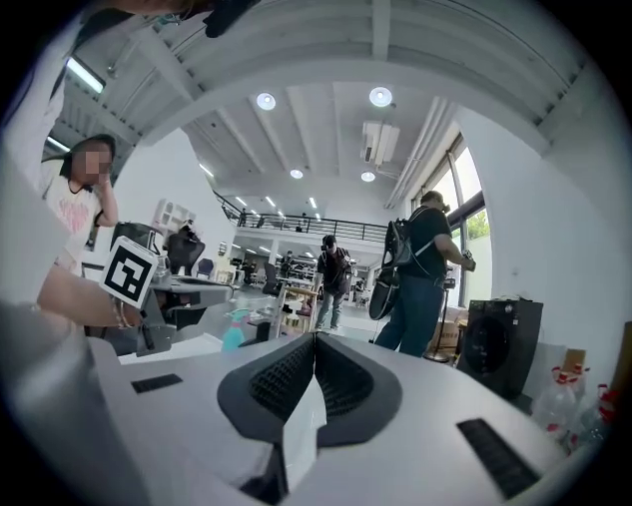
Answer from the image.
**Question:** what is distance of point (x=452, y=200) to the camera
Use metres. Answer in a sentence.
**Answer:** In camera coordinates, point (x=452, y=200) has a depth of 2.935 m.

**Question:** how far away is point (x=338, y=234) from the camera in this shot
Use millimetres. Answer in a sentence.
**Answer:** The camera is separated from point (x=338, y=234) by 6590 mm.

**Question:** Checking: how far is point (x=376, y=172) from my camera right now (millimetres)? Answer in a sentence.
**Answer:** In camera coordinates, point (x=376, y=172) has a depth of 5377 mm.

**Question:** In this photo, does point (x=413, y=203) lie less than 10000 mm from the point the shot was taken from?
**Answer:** Yes

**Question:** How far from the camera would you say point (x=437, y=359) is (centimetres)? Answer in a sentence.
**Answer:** Measured from the camera, point (x=437, y=359) is 141.7 cm away.

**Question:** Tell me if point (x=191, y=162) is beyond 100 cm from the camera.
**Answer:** Yes

